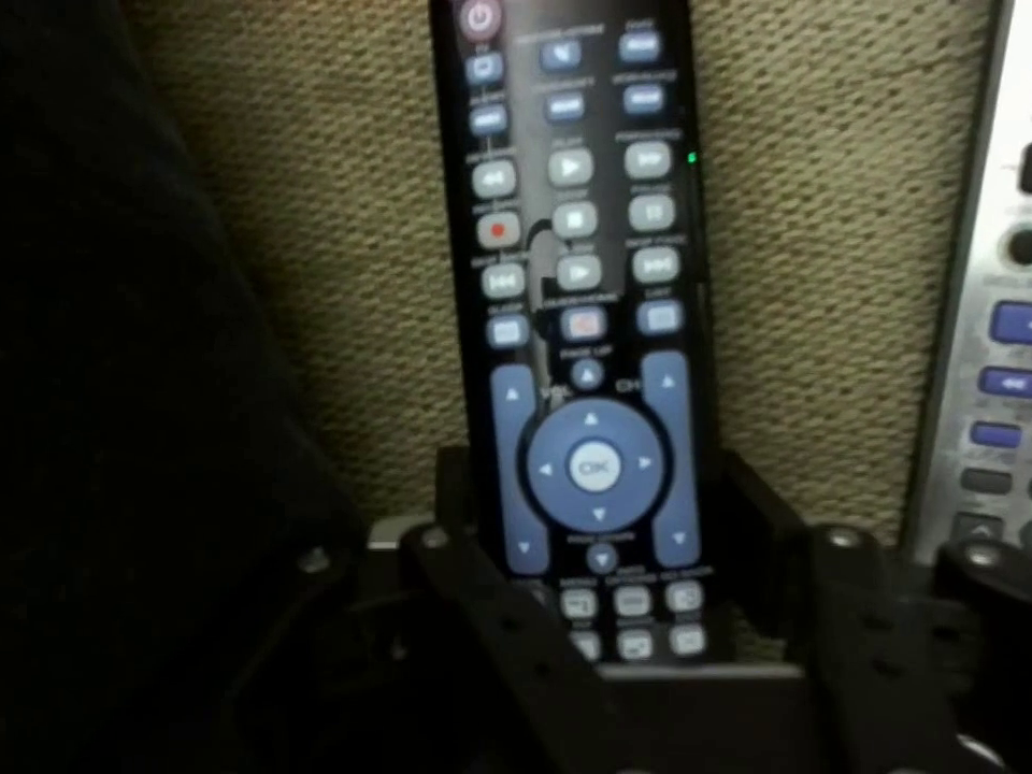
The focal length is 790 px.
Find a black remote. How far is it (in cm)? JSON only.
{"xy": [560, 71], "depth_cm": 13.8}
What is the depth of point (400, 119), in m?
0.17
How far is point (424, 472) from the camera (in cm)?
17.2
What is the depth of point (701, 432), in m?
0.14
